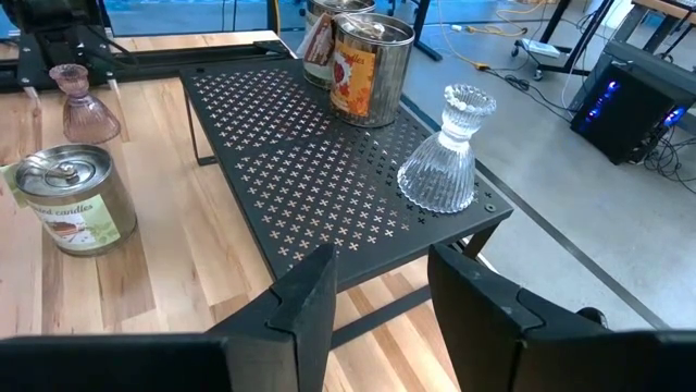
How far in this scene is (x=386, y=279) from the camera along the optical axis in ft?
1.31

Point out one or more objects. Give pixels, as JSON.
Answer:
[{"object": "clear glass holder", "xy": [446, 155]}]

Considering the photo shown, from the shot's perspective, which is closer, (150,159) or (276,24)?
(150,159)

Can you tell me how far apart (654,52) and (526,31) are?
1.40 m

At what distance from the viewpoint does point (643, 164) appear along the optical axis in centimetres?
229.1

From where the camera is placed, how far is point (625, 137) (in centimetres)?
218.7

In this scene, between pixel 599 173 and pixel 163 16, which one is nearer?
pixel 599 173

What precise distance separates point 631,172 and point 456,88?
2.56m

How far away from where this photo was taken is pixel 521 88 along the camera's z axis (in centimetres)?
284.5

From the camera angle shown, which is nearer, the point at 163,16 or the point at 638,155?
the point at 638,155

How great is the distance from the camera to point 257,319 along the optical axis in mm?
61

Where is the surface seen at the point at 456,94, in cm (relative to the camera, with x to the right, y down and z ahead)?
(7.5, -7.5, 25.8)

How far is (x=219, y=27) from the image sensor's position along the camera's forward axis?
2766mm

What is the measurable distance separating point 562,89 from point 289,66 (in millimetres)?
3209

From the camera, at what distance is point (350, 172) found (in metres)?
0.31

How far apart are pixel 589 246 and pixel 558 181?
0.48 meters

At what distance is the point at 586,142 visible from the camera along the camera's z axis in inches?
94.64

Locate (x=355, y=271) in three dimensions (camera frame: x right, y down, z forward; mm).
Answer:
(0, 52, 241)
